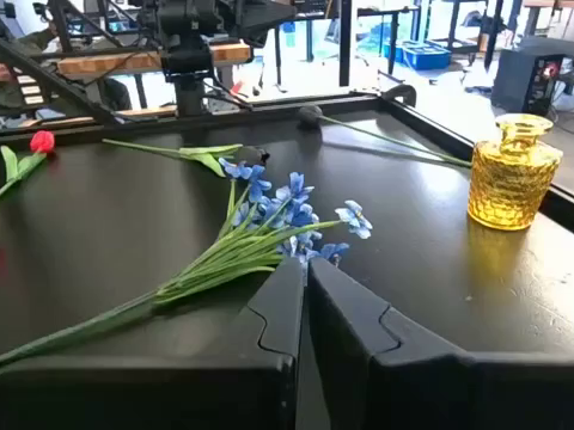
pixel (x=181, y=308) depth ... 309 mm
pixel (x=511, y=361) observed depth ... 36 mm
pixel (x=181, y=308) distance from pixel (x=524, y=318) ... 260 mm
